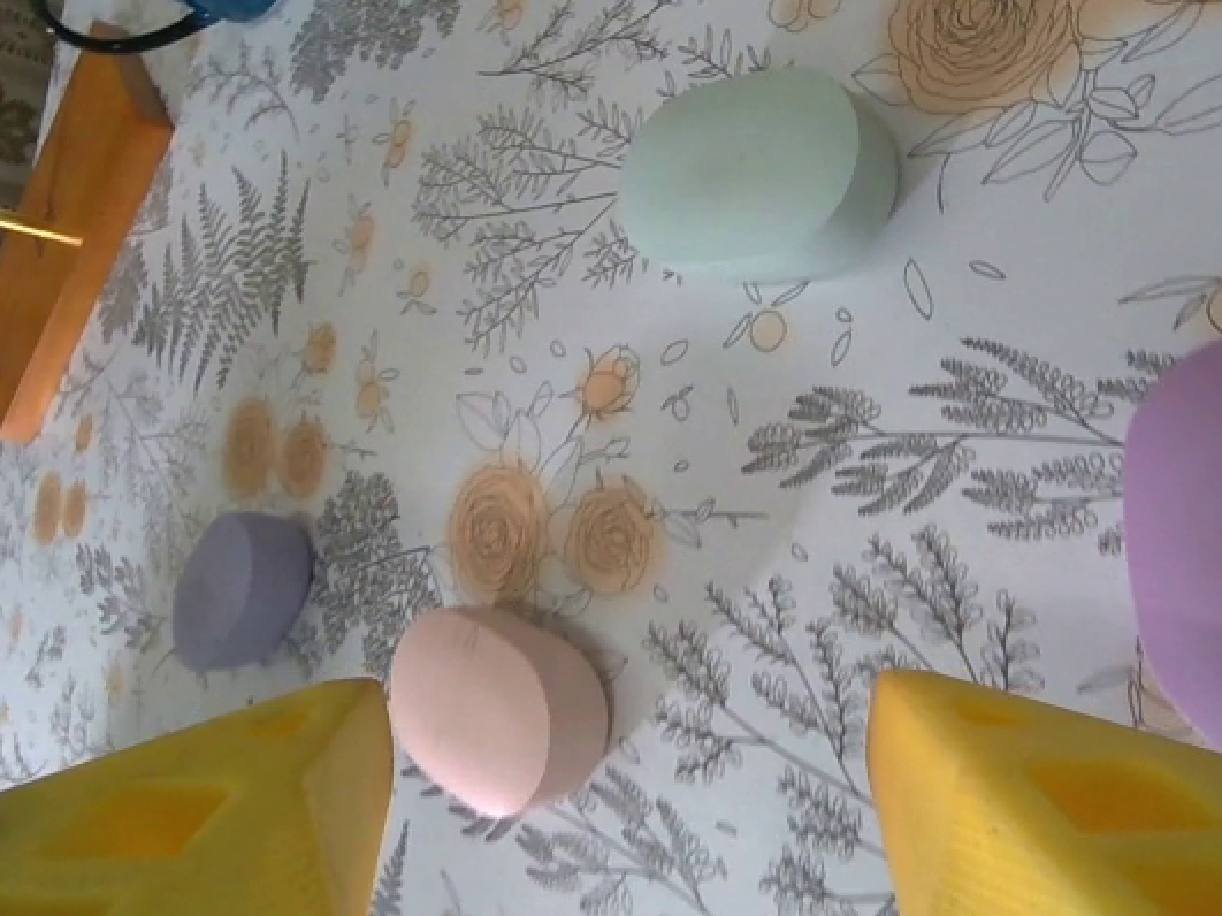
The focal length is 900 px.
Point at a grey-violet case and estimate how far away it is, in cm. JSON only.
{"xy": [240, 590], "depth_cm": 28.5}
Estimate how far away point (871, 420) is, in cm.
18.2
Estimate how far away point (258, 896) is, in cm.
6.2
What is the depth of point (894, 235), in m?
0.185
